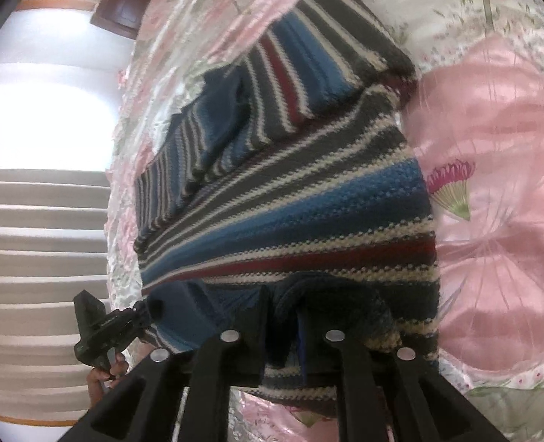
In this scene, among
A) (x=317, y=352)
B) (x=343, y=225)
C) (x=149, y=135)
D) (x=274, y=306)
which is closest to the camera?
(x=317, y=352)

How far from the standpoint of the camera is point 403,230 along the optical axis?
0.105m

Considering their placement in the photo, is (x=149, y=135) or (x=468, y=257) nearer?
(x=468, y=257)

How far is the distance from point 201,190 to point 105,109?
164.5cm

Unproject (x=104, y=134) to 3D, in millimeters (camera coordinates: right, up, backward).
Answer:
(-1124, 591, -1179)

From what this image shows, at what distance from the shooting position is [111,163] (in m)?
0.817

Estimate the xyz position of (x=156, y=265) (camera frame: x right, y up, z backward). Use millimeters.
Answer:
(-205, -75, -372)

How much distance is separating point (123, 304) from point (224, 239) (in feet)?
1.830

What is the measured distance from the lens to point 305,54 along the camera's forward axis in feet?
0.527

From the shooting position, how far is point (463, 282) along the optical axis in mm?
79

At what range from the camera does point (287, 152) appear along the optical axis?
181 millimetres

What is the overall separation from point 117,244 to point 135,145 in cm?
32.1

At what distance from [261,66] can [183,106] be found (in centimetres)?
22.6

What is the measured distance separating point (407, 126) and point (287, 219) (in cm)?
10.7

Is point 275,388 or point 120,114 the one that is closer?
point 275,388

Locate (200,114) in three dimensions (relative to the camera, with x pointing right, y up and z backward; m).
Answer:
(-0.103, 0.153, -0.299)

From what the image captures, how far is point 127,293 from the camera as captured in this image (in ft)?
1.734

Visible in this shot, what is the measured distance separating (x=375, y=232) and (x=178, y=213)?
0.931 feet

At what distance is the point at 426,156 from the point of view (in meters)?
0.101

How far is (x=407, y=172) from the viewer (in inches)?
4.09

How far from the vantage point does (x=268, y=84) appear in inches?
7.66

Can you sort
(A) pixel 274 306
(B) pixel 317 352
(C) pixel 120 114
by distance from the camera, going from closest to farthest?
(B) pixel 317 352 < (A) pixel 274 306 < (C) pixel 120 114

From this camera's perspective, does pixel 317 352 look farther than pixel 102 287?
No
